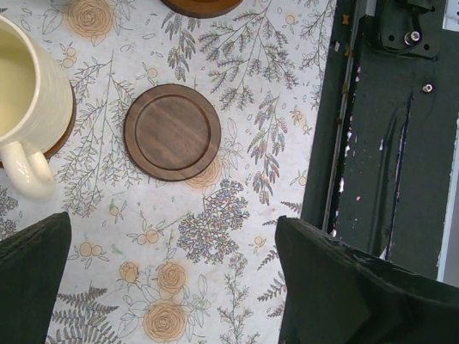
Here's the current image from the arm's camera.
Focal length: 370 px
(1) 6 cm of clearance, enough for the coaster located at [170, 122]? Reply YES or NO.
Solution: NO.
